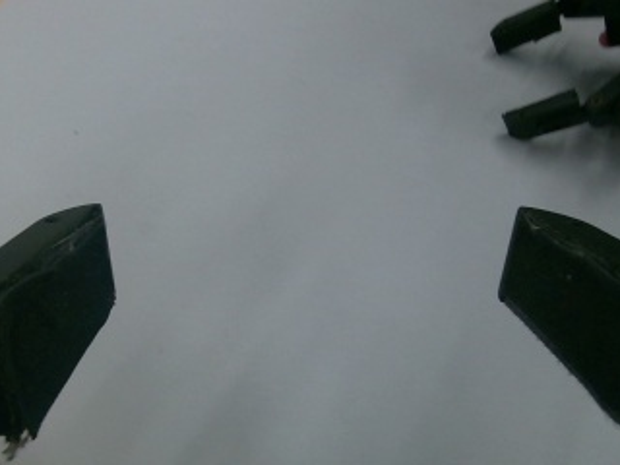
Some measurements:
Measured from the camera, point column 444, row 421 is 0.21 metres away.
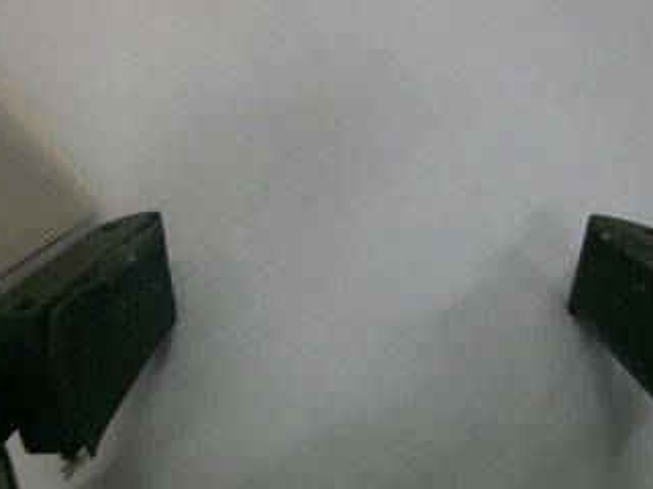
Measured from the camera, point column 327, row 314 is 0.10 metres away.
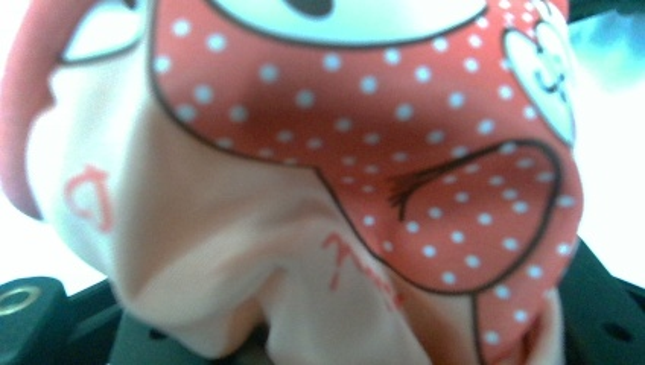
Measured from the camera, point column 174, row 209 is 0.05 metres away.
